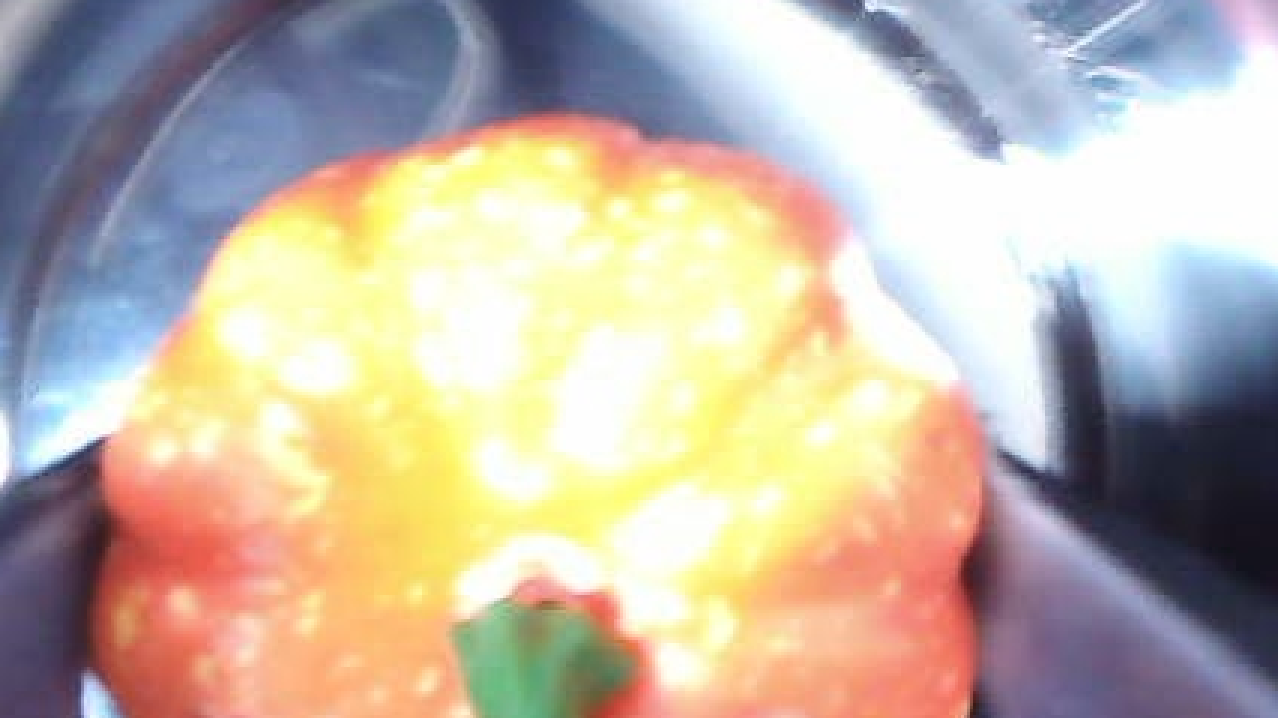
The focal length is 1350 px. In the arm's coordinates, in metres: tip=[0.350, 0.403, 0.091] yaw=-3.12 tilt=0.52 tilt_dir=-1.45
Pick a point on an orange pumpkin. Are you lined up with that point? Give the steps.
Orange pumpkin: at (552, 363)
Spot straight below the gripper: (540, 468)
Gap right in the picture ≈ 0.002 m
Gap up in the picture ≈ 0.010 m
Picture right, in the arm's axes = (cos(yaw), sin(yaw)) = (cos(-3.12), sin(-3.12)) = (-1.000, -0.022)
Picture up, in the arm's axes = (-sin(yaw), cos(yaw)) = (0.022, -1.000)
Move = gap right · picture right + gap up · picture up = 0.002 · (-1.000, -0.022) + 0.010 · (0.022, -1.000) = (-0.002, -0.010) m
Target = tip + move = (0.350, 0.403) + (-0.002, -0.010) = (0.348, 0.393) m
Length of the move = √((-0.002)² + (-0.010)²) = 0.010 m
Lined up (within 0.02 m)? 0.010 < 0.02, so yes
